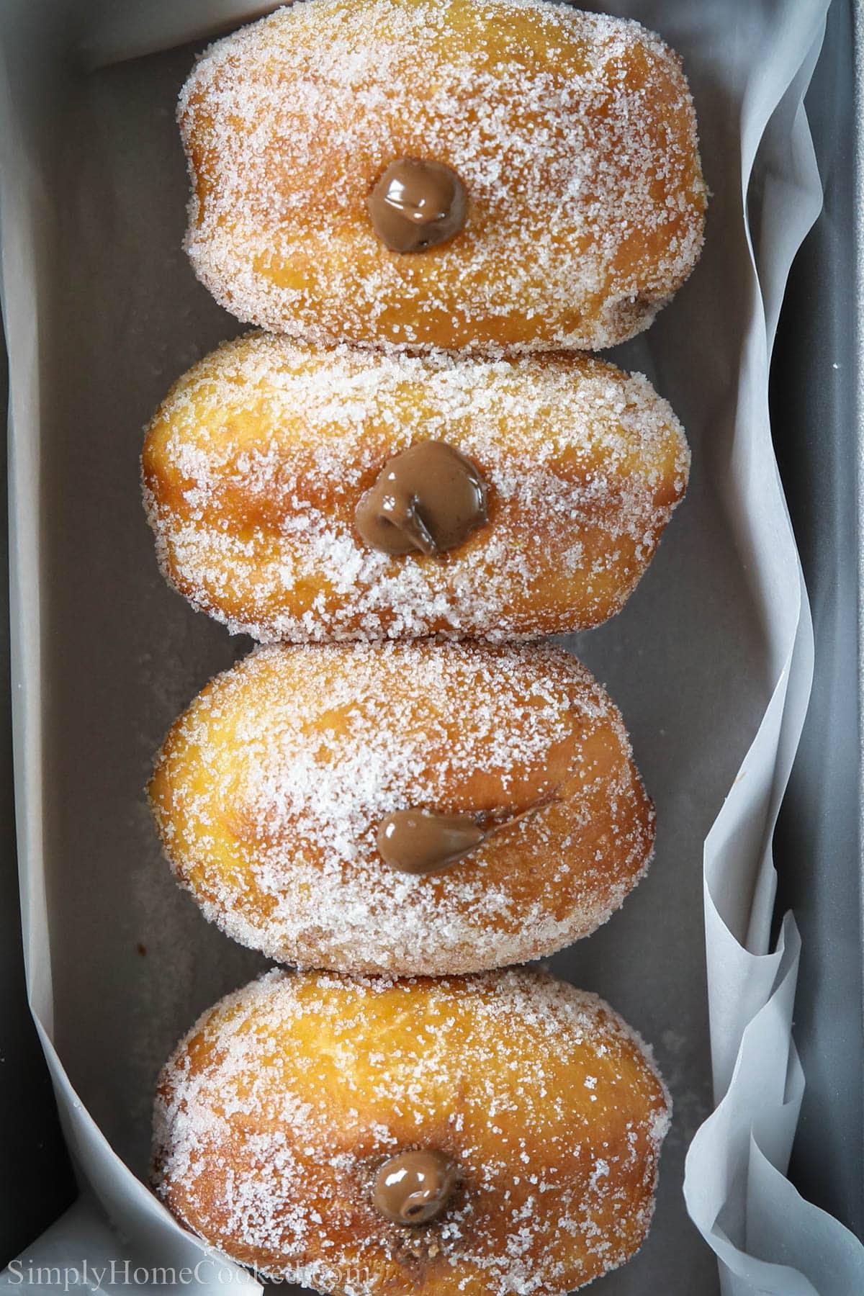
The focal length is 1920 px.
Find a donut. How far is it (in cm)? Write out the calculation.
Pixel: (376, 440)
Endpoints: (147, 490), (683, 490)
Apparent size = 683 − 147 = 536 px
True size ≈ 8.6 cm
Distance from the camera = focal length × true size ÷ apparent size = 1920 × 8.6 ÷ 536 = 30.8 cm
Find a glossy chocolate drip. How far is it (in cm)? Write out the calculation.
Pixel: (435, 837)
Endpoints: (379, 849), (556, 798)
Apparent size = √((556 − 379)² + (849 − 798)²) = 184 px
True size ≈ 2.9 cm
Distance from the camera = focal length × true size ÷ apparent size = 1920 × 2.9 ÷ 184 = 30.3 cm
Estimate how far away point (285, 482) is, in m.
0.30
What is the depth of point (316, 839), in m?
0.30
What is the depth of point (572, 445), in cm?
30.5
